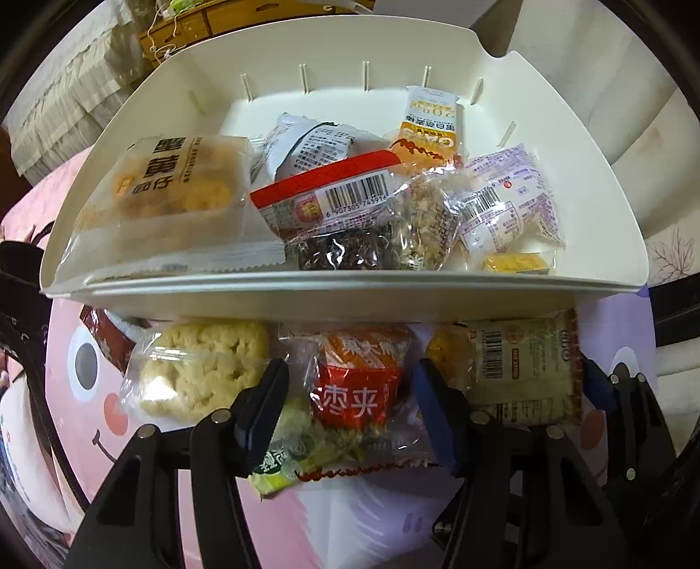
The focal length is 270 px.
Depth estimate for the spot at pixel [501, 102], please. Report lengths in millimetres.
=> 166
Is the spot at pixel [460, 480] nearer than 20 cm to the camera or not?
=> yep
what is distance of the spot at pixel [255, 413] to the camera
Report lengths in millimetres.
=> 77
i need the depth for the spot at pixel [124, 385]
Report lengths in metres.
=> 0.106
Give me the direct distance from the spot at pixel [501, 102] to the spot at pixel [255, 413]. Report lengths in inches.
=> 11.2
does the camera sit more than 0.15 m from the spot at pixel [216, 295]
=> nope
